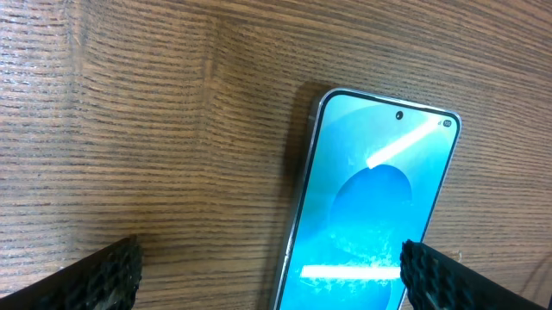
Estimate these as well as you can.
**Depth of the spot at pixel (283,54) from the viewer? Report lengths in mm. Answer in a sentence.**
The spot at pixel (283,54) is at a depth of 98 mm.

**Find the depth of the spot at pixel (415,139). Report lengths in mm. Answer in a sentence.**
The spot at pixel (415,139) has a depth from the camera of 116 mm.

**Is the spot at pixel (216,107) farther from the camera than the spot at pixel (477,15), or is it the other way around? Answer in a sentence.**
From the camera's viewpoint, the farther of the spot at pixel (216,107) and the spot at pixel (477,15) is the spot at pixel (477,15).

**Is the spot at pixel (533,16) nearer the camera than the spot at pixel (406,132), or is it the reverse? Answer in a sentence.**
In the comparison between the spot at pixel (533,16) and the spot at pixel (406,132), the closer to the camera is the spot at pixel (406,132).

**Depth estimate for the spot at pixel (360,259), please. Report lengths in mm. Answer in a sentence.**
From the look of it, the spot at pixel (360,259) is 125 mm from the camera.

**Estimate the true distance between the spot at pixel (415,139) and the spot at pixel (360,259). Report lengths in mm. Answer in a sentence.**
The spot at pixel (415,139) and the spot at pixel (360,259) sit about 58 mm from each other.

